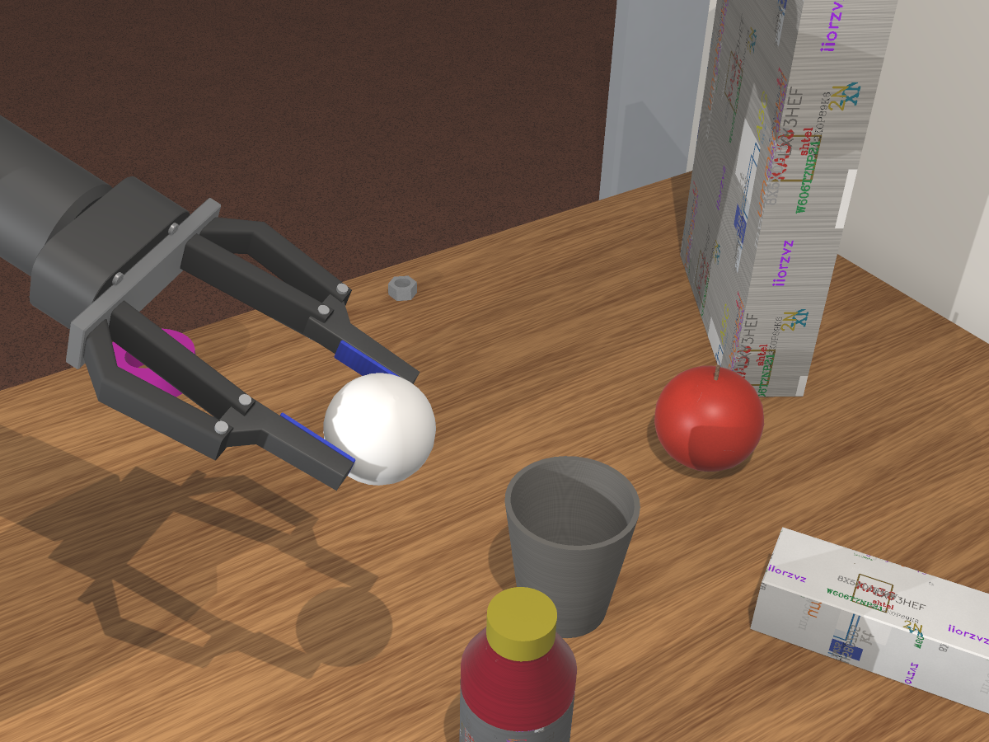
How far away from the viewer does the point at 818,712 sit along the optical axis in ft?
1.939

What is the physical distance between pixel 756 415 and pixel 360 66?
9.078 ft

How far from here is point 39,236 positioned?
0.420 m

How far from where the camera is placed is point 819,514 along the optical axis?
2.323 ft

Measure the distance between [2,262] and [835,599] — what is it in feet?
7.175

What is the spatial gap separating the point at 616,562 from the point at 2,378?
177.2 cm

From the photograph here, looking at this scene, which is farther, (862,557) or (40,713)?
(862,557)

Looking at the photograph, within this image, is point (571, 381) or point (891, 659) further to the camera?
point (571, 381)

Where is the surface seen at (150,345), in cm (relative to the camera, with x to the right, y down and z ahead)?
(-12.5, -0.9, 41.7)

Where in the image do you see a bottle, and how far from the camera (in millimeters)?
(517, 673), 488 millimeters

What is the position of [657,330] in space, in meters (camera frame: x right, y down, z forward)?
(0.122, -0.031, 0.862)

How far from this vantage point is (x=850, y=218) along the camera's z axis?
93.2 centimetres

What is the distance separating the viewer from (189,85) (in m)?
3.133

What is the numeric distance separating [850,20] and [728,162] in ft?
0.547

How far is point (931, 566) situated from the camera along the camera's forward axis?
675mm

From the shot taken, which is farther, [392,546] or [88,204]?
[392,546]

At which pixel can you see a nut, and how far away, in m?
(402, 288), 0.880 m

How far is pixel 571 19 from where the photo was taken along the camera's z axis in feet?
11.844

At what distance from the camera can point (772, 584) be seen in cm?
60.9
